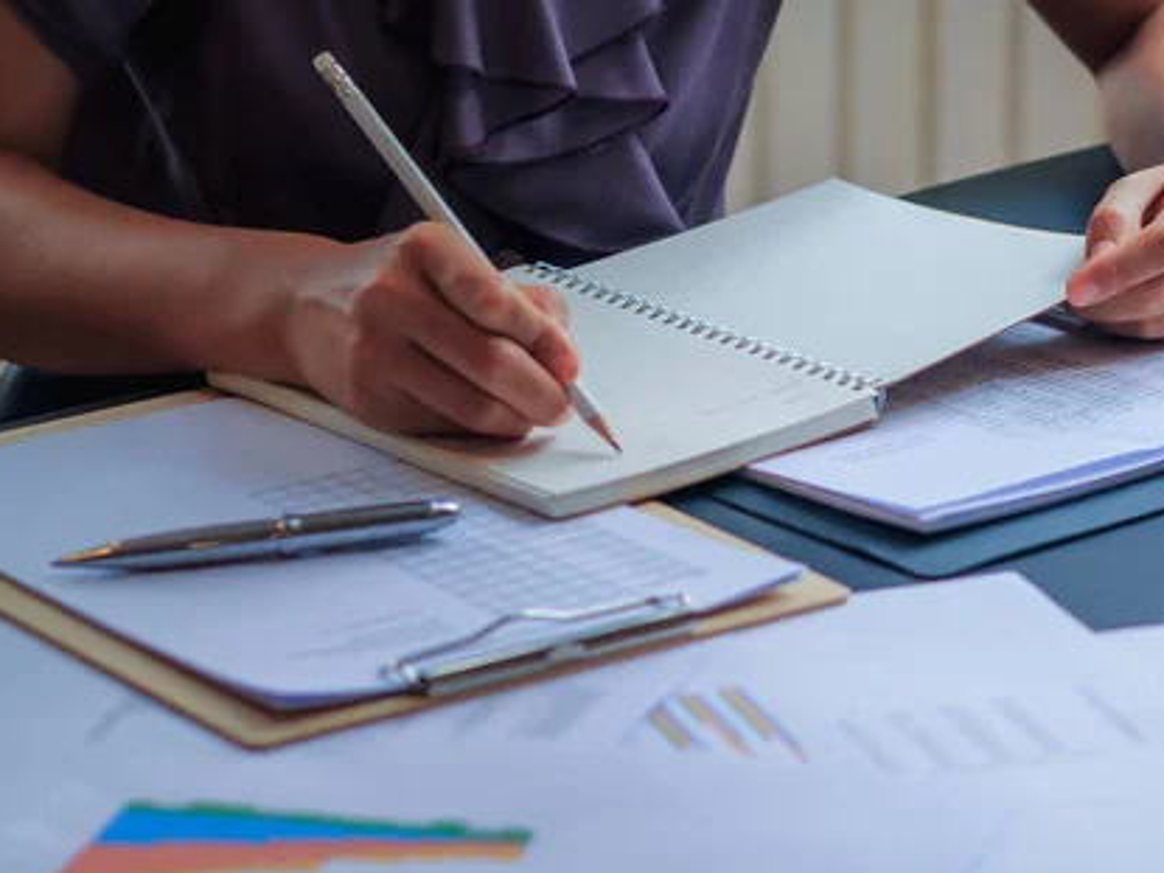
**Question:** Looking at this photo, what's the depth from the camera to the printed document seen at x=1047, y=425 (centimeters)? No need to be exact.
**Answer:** Approx. 113 centimeters.

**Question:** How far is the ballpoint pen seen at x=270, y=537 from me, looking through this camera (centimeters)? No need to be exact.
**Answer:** Approx. 103 centimeters.

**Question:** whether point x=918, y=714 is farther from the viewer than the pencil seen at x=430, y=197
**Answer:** Nope.

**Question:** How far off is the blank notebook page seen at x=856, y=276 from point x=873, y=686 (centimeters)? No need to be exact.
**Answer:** Approx. 30 centimeters.

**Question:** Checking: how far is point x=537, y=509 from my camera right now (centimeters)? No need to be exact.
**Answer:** Approx. 107 centimeters.

